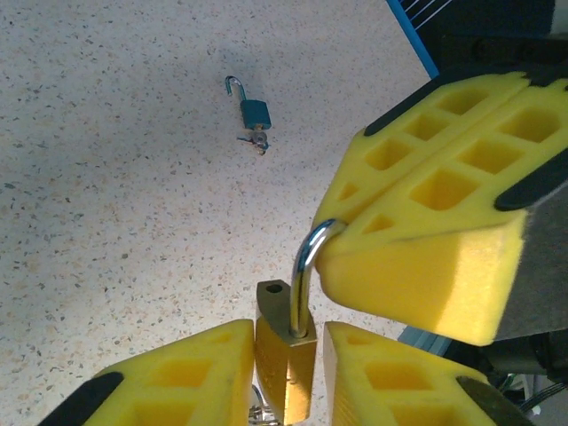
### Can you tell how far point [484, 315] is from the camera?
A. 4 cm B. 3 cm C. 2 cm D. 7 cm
D

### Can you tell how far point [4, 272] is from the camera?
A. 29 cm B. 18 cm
B

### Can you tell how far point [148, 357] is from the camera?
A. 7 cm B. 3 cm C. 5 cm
A

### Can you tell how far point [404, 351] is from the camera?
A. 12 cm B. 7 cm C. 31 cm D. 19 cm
B

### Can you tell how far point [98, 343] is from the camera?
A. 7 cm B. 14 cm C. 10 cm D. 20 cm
D

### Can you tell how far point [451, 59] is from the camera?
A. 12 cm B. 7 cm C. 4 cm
A

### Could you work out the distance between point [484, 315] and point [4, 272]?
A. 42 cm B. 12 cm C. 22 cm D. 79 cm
C

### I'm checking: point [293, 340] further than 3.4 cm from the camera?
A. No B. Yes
B

